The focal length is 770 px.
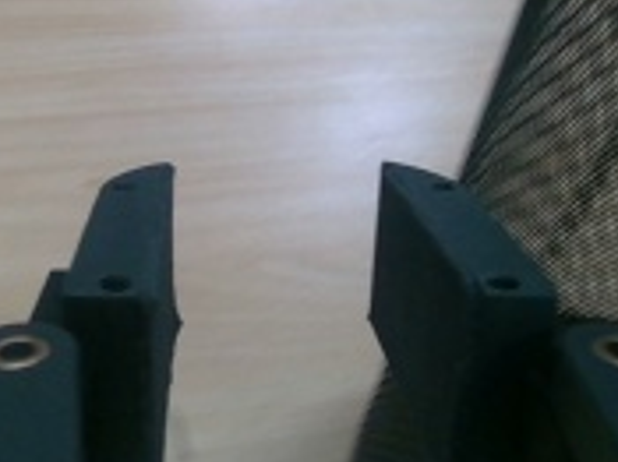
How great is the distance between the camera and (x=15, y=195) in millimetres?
298

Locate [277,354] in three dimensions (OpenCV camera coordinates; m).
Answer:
(-0.012, 0.043, 0.276)

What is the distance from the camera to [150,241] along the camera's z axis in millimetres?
89

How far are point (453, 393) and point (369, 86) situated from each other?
337 millimetres

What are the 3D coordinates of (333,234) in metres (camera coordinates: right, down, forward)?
(0.009, 0.001, 0.326)

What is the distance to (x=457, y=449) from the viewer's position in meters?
0.09

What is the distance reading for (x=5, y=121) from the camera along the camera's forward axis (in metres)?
0.33

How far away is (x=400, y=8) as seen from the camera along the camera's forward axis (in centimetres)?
48.2

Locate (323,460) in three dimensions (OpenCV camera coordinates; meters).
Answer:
(0.003, 0.073, 0.252)

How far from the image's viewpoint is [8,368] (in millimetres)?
67

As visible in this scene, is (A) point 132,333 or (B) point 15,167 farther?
(B) point 15,167

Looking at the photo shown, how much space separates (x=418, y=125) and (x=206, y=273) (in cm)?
15.5

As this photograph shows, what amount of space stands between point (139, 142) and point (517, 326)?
27.7 centimetres

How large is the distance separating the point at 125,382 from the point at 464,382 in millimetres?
36

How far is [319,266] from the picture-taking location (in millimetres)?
311

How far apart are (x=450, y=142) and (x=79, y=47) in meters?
0.19

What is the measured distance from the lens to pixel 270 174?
0.34m

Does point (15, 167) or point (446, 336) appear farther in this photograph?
point (15, 167)

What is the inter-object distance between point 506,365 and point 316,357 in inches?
7.78

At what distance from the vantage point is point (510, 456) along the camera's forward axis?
0.09 m
